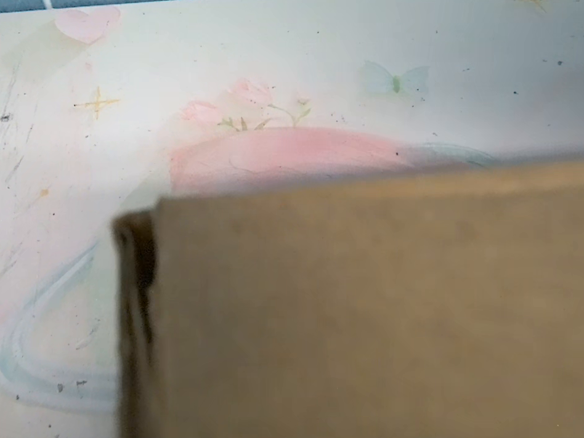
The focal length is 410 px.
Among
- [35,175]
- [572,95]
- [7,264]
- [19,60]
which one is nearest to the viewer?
[7,264]

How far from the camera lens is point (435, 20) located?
35.4 cm

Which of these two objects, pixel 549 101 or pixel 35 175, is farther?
pixel 549 101

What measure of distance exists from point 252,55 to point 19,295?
0.724 ft

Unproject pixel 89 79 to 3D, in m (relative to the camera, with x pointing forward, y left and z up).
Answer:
(0.274, 0.144, 0.093)

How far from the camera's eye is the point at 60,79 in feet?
0.888

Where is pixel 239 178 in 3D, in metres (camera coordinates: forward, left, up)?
(0.239, 0.032, 0.020)

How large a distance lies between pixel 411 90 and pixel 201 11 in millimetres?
169

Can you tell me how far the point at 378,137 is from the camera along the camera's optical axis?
10.77 inches

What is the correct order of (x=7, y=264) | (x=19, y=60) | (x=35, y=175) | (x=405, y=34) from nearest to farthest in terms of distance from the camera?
(x=7, y=264), (x=35, y=175), (x=19, y=60), (x=405, y=34)

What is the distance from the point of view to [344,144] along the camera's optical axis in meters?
0.267

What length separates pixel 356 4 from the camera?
35.9cm

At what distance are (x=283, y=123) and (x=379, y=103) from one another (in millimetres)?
64

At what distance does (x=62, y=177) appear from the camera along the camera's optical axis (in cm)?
22.1

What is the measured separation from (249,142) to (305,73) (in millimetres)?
76

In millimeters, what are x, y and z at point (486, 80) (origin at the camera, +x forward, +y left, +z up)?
(318, -118, 82)

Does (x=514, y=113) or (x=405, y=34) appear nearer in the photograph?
(x=514, y=113)

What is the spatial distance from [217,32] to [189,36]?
21 millimetres

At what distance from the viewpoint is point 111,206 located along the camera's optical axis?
0.215 meters

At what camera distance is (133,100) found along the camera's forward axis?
0.267 metres

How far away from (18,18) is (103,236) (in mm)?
230

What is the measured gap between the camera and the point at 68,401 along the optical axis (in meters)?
0.154
